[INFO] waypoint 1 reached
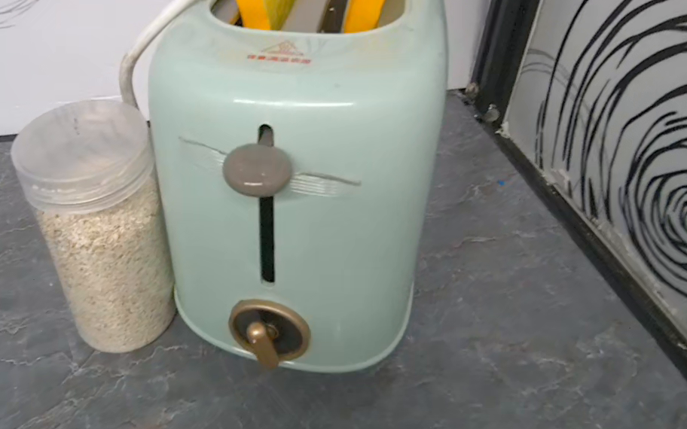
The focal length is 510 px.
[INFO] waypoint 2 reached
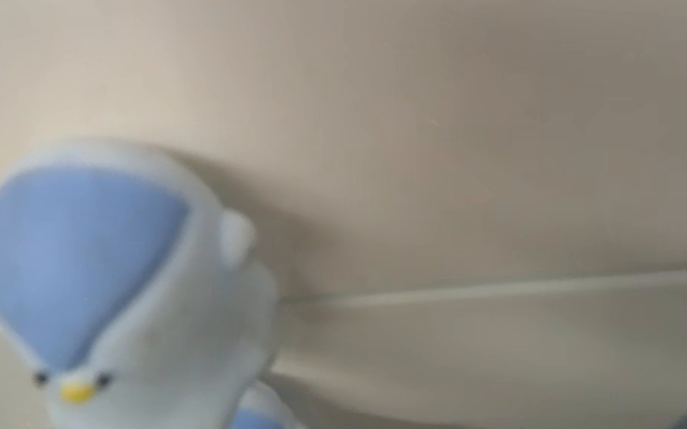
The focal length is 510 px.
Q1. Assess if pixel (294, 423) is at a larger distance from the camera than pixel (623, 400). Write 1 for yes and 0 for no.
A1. 0

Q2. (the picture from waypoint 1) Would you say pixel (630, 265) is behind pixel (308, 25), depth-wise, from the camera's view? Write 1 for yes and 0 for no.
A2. 1

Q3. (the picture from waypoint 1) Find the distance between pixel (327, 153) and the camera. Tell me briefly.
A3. Maybe 186 mm.

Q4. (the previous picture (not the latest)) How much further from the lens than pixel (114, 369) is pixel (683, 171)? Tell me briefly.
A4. 104 mm more distance.

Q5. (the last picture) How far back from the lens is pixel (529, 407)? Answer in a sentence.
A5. That's 119 mm.

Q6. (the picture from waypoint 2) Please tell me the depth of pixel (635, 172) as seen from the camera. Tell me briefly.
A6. Around 63 mm.

